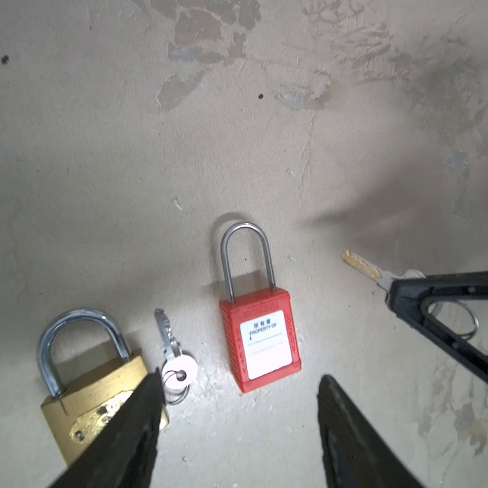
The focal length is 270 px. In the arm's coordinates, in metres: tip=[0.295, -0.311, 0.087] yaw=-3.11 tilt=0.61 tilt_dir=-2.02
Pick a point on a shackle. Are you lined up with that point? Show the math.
Shackle: pixel (94, 316)
Going straight down, the gripper lands at: (200, 336)
Offset right in the picture ≈ -0.054 m
Offset up in the picture ≈ 0.017 m
Picture right, in the arm's axes = (cos(yaw), sin(yaw)) = (cos(-3.11), sin(-3.11)) = (-1.000, -0.032)
Picture up, in the arm's axes = (-sin(yaw), cos(yaw)) = (0.032, -1.000)
Move = offset right × picture right + offset up × picture up = -0.054 × (-1.000, -0.032) + 0.017 × (0.032, -1.000) = (0.055, -0.015) m
Goal = tip + move = (0.295, -0.311) + (0.055, -0.015) = (0.350, -0.326) m
Length of the move = √(0.055² + (-0.015)²) = 0.057 m
Lined up (within 0.02 m)? 0.057 ≥ 0.02, so no
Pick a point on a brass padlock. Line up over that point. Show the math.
Brass padlock: pixel (81, 405)
Going straight down, the gripper lands at: (200, 336)
Offset right in the picture ≈ -0.059 m
Offset up in the picture ≈ -0.021 m
Picture right, in the arm's axes = (cos(yaw), sin(yaw)) = (cos(-3.11), sin(-3.11)) = (-1.000, -0.032)
Picture up, in the arm's axes = (-sin(yaw), cos(yaw)) = (0.032, -1.000)
Move = offset right × picture right + offset up × picture up = -0.059 × (-1.000, -0.032) + (-0.021) × (0.032, -1.000) = (0.058, 0.023) m
Goal = tip + move = (0.295, -0.311) + (0.058, 0.023) = (0.353, -0.288) m
Length of the move = √(0.058² + 0.023²) = 0.062 m
Lined up before moving (within 0.02 m)? 0.062 ≥ 0.02, so no
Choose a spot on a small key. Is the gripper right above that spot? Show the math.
Small key: pixel (181, 368)
Going straight down, the gripper lands at: (200, 336)
Offset right in the picture ≈ -0.011 m
Offset up in the picture ≈ -0.017 m
Picture right, in the arm's axes = (cos(yaw), sin(yaw)) = (cos(-3.11), sin(-3.11)) = (-1.000, -0.032)
Picture up, in the arm's axes = (-sin(yaw), cos(yaw)) = (0.032, -1.000)
Move = offset right × picture right + offset up × picture up = -0.011 × (-1.000, -0.032) + (-0.017) × (0.032, -1.000) = (0.010, 0.017) m
Goal = tip + move = (0.295, -0.311) + (0.010, 0.017) = (0.305, -0.294) m
Length of the move = √(0.010² + 0.017²) = 0.01972 m
Lined up (within 0.02 m)? 0.01972 < 0.02, so yes
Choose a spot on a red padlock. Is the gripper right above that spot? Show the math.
Red padlock: pixel (257, 316)
Going straight down, the gripper lands at: (200, 336)
Offset right in the picture ≈ 0.028 m
Offset up in the picture ≈ 0.013 m
Picture right, in the arm's axes = (cos(yaw), sin(yaw)) = (cos(-3.11), sin(-3.11)) = (-1.000, -0.032)
Picture up, in the arm's axes = (-sin(yaw), cos(yaw)) = (0.032, -1.000)
Move = offset right × picture right + offset up × picture up = 0.028 × (-1.000, -0.032) + 0.013 × (0.032, -1.000) = (-0.028, -0.014) m
Goal = tip + move = (0.295, -0.311) + (-0.028, -0.014) = (0.267, -0.325) m
Length of the move = √((-0.028)² + (-0.014)²) = 0.031 m
Lined up (within 0.02 m)? 0.031 ≥ 0.02, so no
